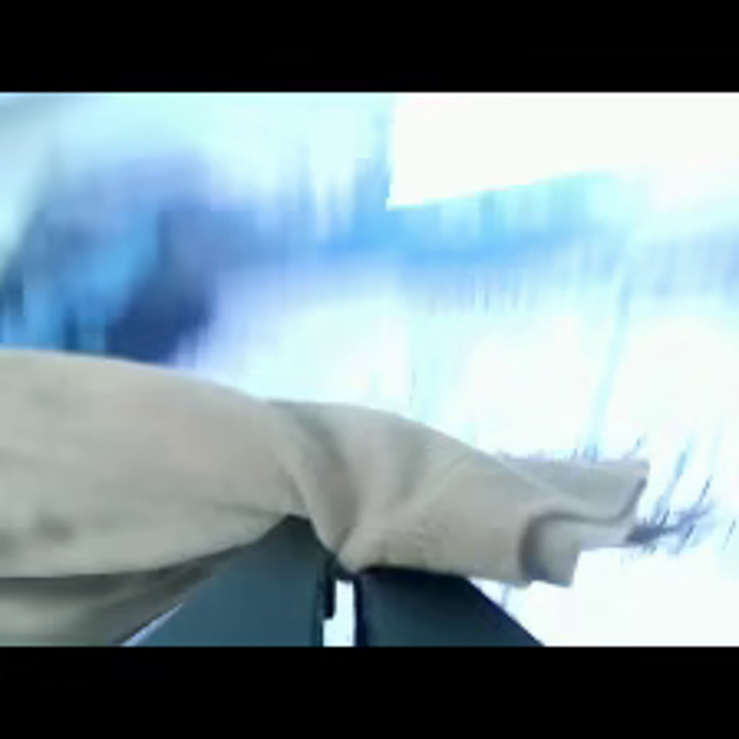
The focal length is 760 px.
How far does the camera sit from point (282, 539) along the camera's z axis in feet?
0.43

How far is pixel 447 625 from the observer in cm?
10.3

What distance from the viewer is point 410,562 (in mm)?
123

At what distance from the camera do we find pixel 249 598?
0.11 m

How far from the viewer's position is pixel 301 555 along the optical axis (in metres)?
0.12
